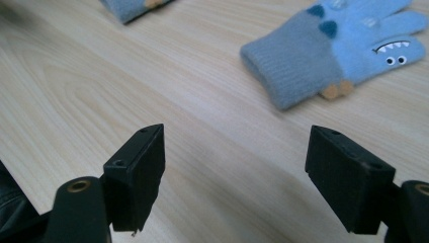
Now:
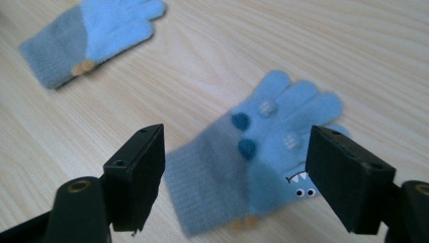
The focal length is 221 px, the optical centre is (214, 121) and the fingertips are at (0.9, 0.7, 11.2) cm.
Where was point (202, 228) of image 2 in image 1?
[300, 91]
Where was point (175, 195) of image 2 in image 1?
[266, 64]
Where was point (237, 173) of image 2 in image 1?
[322, 50]
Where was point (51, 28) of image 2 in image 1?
out of view
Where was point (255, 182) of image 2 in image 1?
[342, 54]
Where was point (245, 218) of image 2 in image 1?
[341, 82]
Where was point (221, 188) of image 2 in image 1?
[310, 59]
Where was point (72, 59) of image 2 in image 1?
out of view
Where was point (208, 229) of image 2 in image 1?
[303, 99]
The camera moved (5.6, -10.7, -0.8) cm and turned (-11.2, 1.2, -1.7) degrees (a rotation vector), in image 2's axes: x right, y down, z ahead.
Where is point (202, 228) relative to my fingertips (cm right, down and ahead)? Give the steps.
Same point in image 1: (300, 91)
Lens distortion: small
Without the rotation = (300, 91) rotated by (11.2, -1.2, 1.7) degrees = (300, 48)
Shift in y = 48 − 228 = -180 px
Pixels from centre = 48 − 121 = -73 px
Depth = (focal length × move down − pixels from centre × move ahead) / shift = (221 × (-10.7) − (-73) × (-0.8)) / (-180) = (-2364.7 − 58.4) / (-180) = -2423.1 / (-180) = 13.5 cm
Right of the camera = (x − centre x) × depth / focal length = (202 − 214) × 13.5 / 221 = -0.7 cm
Down from the camera = (y − centre y) × depth / focal length = (228 − 121) × 13.5 / 221 = 6.5 cm
Offset = (right, down, depth) − fingertips = (-0.7, 6.5, 13.5) − (0.9, 0.7, 11.2) = (-1.6, 5.8, 2.3) cm
Between the fingers? no
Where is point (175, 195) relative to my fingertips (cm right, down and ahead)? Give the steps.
Same point in image 1: (266, 64)
Lens distortion: small
Without the rotation = (266, 64) rotated by (11.2, -1.2, 1.7) degrees = (267, 17)
Shift in y = 17 − 195 = -178 px
Pixels from centre = 17 − 121 = -104 px
Depth = (focal length × move down − pixels from centre × move ahead) / shift = (221 × (-10.7) − (-104) × (-0.8)) / (-178) = (-2364.7 − 83.2) / (-178) = -2447.9 / (-178) = 13.8 cm
Right of the camera = (x − centre x) × depth / focal length = (175 − 214) × 13.8 / 221 = -2.4 cm
Down from the camera = (y − centre y) × depth / focal length = (195 − 121) × 13.8 / 221 = 4.6 cm
Offset = (right, down, depth) − fingertips = (-2.4, 4.6, 13.8) − (0.9, 0.7, 11.2) = (-3.3, 3.9, 2.6) cm
Between the fingers? no
